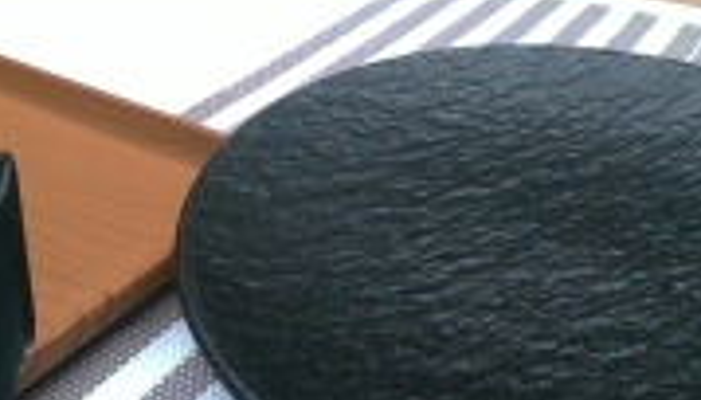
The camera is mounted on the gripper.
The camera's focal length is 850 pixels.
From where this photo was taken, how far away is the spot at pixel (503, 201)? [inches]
Approximately 10.0 inches.
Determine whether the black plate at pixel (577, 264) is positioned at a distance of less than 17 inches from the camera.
Yes.
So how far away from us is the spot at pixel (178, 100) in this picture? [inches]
I'd say 13.1 inches.
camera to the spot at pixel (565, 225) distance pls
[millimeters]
That's 243 millimeters.
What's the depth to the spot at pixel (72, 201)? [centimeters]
Approximately 27.1 centimeters.
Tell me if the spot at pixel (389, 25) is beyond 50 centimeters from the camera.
No.
